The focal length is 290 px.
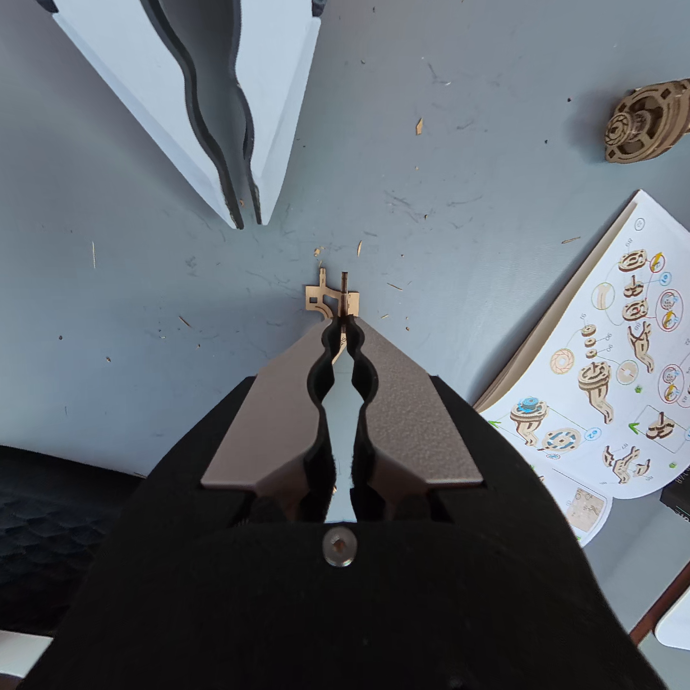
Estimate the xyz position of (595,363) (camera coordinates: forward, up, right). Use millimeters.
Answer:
(167, -11, 144)

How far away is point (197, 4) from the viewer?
0.120m

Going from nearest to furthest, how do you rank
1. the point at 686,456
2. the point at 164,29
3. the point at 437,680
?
1. the point at 437,680
2. the point at 164,29
3. the point at 686,456

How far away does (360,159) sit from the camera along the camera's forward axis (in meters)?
0.141

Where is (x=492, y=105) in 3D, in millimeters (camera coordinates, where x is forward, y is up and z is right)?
(138, 114, 70)

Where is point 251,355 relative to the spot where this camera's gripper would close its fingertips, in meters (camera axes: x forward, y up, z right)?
(0.012, -0.019, -0.052)

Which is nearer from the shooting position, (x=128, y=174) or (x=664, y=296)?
(x=128, y=174)

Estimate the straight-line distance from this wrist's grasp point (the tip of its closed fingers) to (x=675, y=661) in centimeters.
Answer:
47.7

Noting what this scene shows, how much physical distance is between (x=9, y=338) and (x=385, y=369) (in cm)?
19.8

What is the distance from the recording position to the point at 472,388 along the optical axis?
182 mm

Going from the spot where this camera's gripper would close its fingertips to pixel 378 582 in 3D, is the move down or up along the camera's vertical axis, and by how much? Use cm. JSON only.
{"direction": "down", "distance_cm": 5.1}

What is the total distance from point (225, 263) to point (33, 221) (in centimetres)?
8.9

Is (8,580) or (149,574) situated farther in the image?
(8,580)

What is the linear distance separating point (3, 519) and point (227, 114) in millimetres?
246

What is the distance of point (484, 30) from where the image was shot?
0.425ft

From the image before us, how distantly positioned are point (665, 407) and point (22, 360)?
372 mm

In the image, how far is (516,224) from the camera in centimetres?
15.5

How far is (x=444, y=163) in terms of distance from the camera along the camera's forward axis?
144 mm

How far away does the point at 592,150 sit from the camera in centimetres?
14.7

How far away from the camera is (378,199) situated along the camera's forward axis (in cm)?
14.7

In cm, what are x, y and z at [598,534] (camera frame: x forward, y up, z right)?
(22.6, -14.8, 19.8)

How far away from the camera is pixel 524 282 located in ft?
0.540

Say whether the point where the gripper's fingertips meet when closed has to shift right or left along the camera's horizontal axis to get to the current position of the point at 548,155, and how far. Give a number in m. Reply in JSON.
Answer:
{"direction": "right", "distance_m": 0.105}

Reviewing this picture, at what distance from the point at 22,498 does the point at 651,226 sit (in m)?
0.371

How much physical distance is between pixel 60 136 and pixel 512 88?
208 millimetres

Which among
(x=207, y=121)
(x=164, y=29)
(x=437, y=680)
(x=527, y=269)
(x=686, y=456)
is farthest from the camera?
(x=686, y=456)

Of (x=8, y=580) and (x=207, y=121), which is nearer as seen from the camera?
(x=207, y=121)
